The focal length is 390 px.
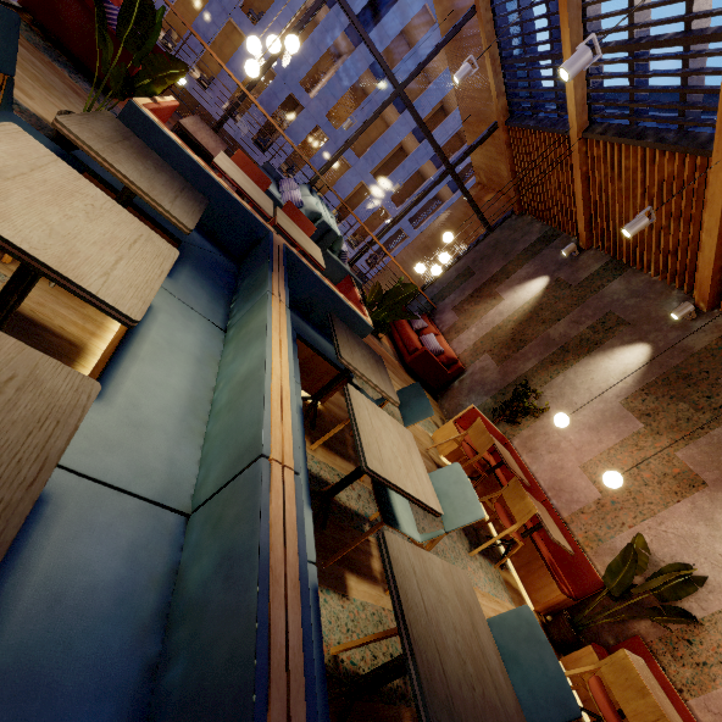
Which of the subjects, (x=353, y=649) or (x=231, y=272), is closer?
(x=353, y=649)

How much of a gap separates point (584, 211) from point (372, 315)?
17.8 ft

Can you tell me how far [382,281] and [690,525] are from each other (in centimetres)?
1013

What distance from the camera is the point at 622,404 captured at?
18.2 ft

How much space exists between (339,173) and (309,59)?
9878 mm

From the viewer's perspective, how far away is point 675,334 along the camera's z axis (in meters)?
5.61

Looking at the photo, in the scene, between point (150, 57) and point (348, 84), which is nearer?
point (150, 57)

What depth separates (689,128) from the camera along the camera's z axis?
4980 millimetres

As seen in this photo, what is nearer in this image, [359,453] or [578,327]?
[359,453]

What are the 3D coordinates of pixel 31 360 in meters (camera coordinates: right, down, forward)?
(-0.70, 0.00, 0.84)

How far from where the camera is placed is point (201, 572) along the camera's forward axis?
3.34 feet

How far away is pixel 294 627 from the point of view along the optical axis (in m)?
0.85

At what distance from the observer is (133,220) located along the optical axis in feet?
5.19

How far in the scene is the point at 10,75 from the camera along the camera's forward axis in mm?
1931

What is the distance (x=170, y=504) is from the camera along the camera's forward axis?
1246 millimetres

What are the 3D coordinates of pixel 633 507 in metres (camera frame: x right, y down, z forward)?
(3.38, 1.83, 4.74)

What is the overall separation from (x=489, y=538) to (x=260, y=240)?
14.6 ft

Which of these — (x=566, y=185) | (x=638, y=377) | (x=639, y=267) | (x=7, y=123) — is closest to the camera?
(x=7, y=123)

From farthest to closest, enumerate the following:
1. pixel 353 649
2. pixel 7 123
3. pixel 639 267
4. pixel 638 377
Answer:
pixel 639 267, pixel 638 377, pixel 353 649, pixel 7 123

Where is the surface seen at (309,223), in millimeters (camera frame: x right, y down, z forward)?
(-613, -1625, 4703)

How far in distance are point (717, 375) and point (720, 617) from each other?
2851 millimetres

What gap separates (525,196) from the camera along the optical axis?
935 centimetres

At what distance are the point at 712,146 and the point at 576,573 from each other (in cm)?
526
